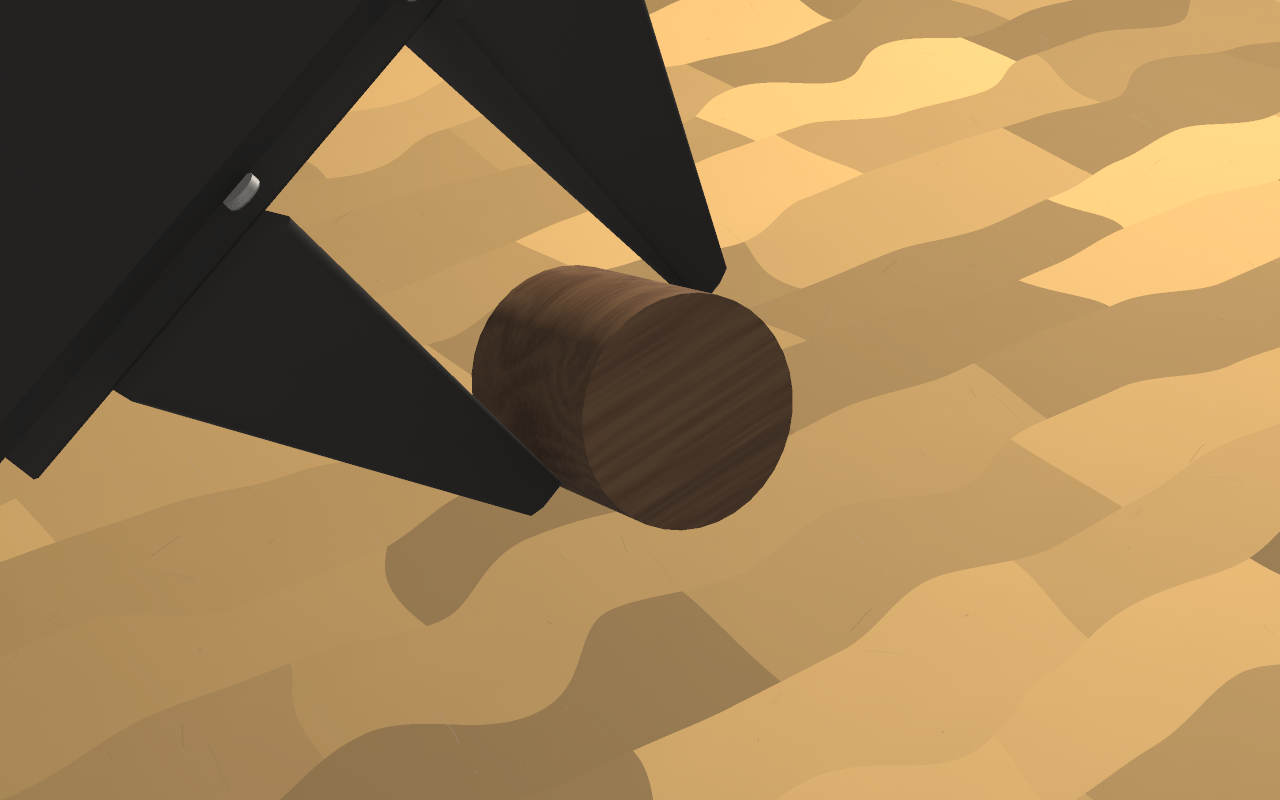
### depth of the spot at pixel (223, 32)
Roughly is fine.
248 mm

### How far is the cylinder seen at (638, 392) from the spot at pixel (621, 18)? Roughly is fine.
48 mm

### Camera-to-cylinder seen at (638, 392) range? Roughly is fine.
275 mm

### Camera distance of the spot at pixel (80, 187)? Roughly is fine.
243 mm

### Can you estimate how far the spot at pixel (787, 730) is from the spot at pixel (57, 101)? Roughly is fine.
561 mm

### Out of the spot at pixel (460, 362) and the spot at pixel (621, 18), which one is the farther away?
the spot at pixel (460, 362)

